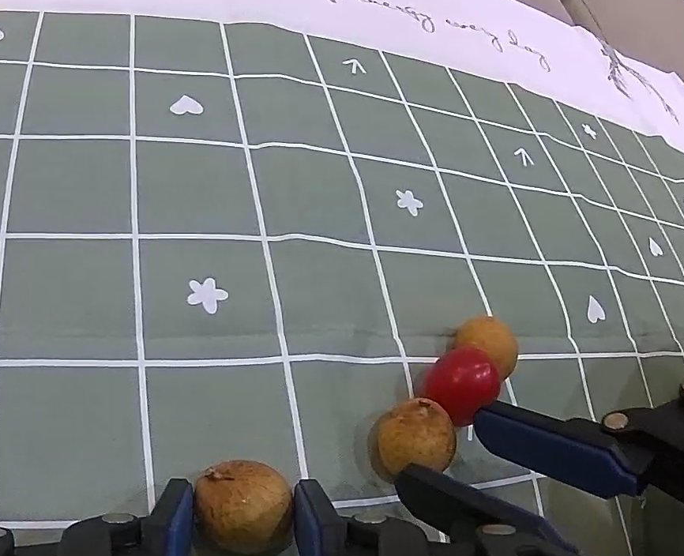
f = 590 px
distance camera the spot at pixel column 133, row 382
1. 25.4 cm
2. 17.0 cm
2. 17.0 cm
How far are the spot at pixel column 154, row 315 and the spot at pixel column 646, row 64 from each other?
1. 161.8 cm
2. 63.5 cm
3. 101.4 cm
2. 63.5 cm
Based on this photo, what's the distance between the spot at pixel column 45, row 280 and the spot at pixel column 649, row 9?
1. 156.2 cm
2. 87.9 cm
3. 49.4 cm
2. 87.9 cm
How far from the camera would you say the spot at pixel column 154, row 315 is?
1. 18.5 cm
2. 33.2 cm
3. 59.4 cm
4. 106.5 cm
1. 18.5 cm
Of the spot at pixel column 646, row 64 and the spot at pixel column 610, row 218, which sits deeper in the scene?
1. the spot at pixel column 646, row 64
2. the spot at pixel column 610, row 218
1. the spot at pixel column 646, row 64
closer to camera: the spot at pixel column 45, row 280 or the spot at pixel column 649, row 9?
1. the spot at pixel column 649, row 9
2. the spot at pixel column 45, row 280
2. the spot at pixel column 45, row 280
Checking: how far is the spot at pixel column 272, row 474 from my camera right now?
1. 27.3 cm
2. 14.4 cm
2. 14.4 cm
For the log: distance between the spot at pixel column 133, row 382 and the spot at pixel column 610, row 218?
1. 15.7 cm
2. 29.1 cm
2. 29.1 cm
